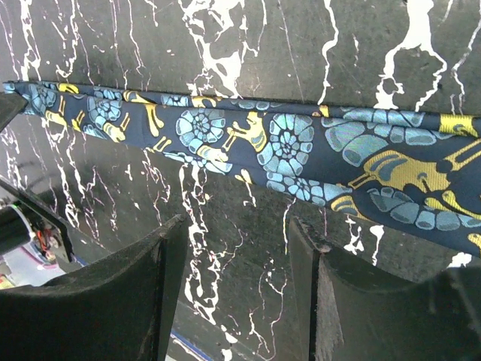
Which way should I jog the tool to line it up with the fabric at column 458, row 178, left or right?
From what I can see, right.

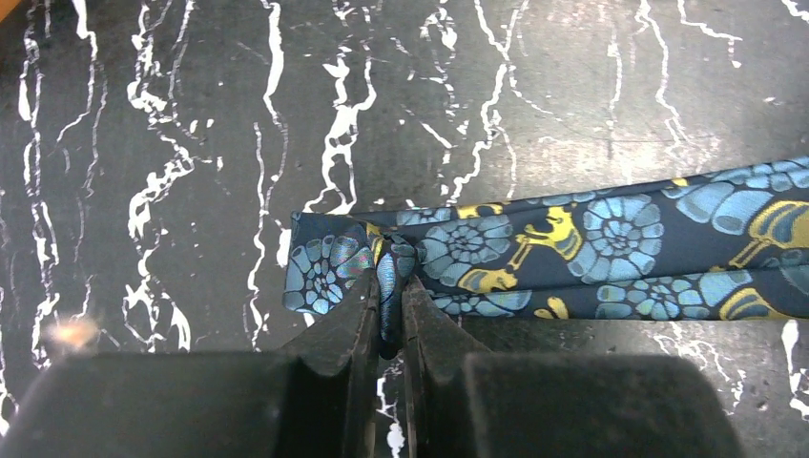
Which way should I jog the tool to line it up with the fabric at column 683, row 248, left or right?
From what I can see, right.

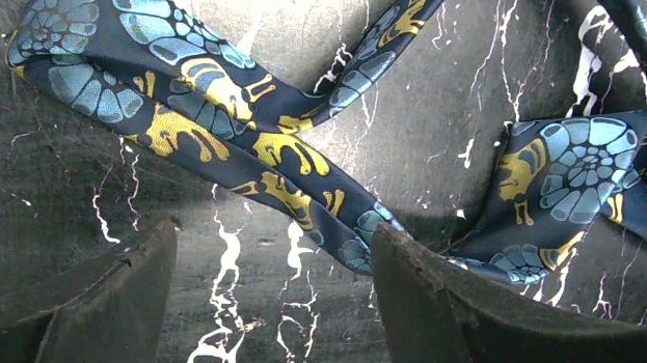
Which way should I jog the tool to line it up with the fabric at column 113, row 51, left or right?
From what I can see, left.

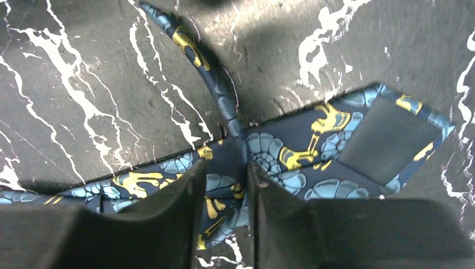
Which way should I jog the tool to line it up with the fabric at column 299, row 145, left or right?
From what I can see, right.

